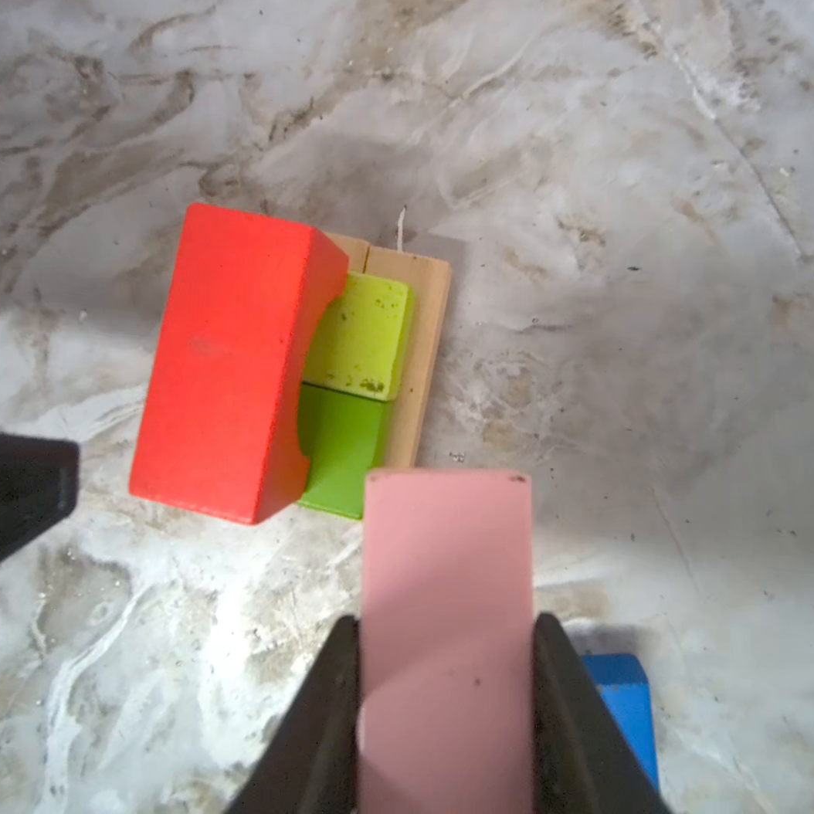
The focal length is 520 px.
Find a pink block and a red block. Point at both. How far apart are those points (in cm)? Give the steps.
Pink block: pixel (445, 584), depth ≈ 8.7 cm
Red block: pixel (259, 271), depth ≈ 10.6 cm
Difference across the image ≈ 6.4 cm
Depth difference = 10.6 − 8.7 = 1.9 cm
Total distance = √(difference across the image² + depth difference²) = √(6.4² + 1.9²) = 6.7 cm
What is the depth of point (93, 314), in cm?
17.6
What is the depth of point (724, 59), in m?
0.16
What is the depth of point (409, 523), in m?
0.09
